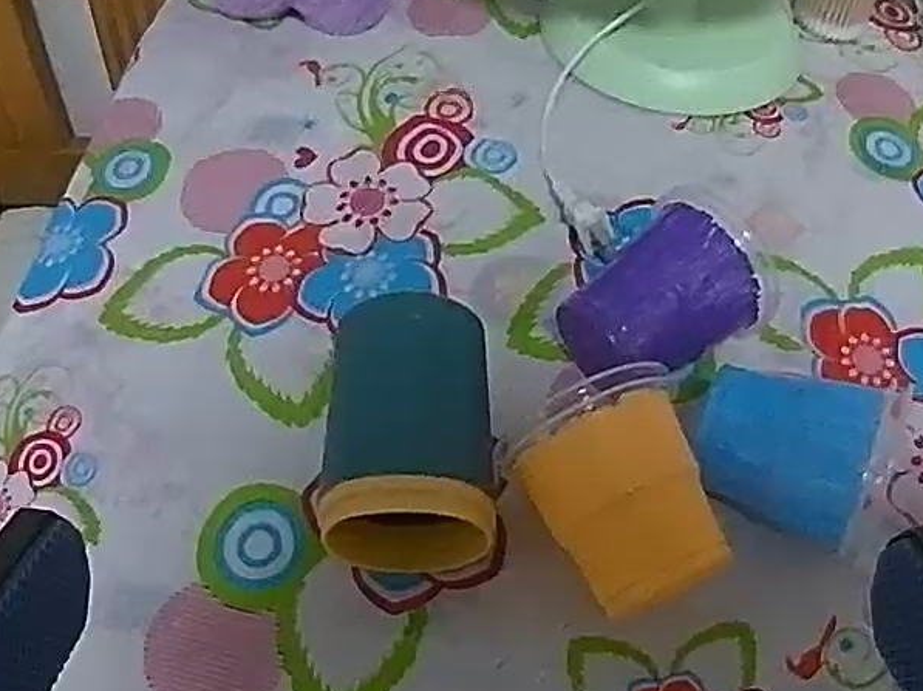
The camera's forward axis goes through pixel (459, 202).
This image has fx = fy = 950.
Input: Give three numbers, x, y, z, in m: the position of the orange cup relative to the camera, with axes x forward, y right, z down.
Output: (0.337, 0.048, 0.082)
